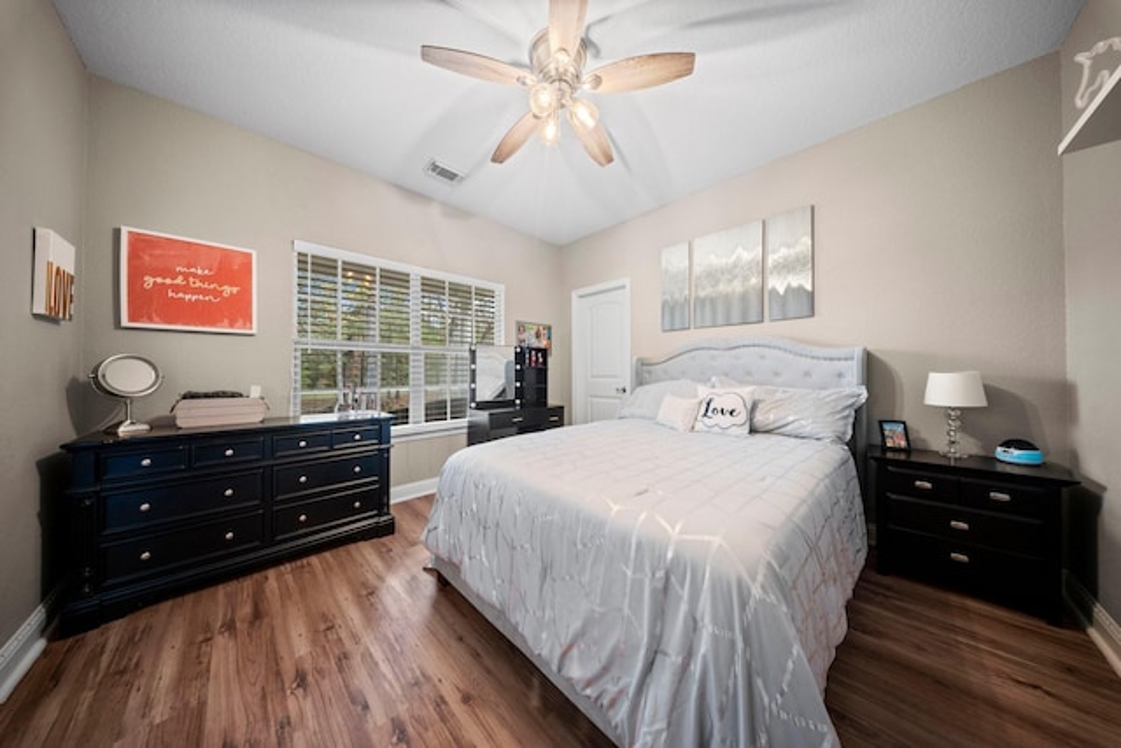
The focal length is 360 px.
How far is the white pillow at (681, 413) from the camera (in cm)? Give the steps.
Endpoints: (659, 405), (696, 416)
Real size ≈ 28.6 cm
Size in pixels = sqrt((696 - 659)^2 + (416 - 405)^2) = 39 px
Depth = focal length * real size / size in pixels = 360 * 28.6 / 39 = 264.0 cm
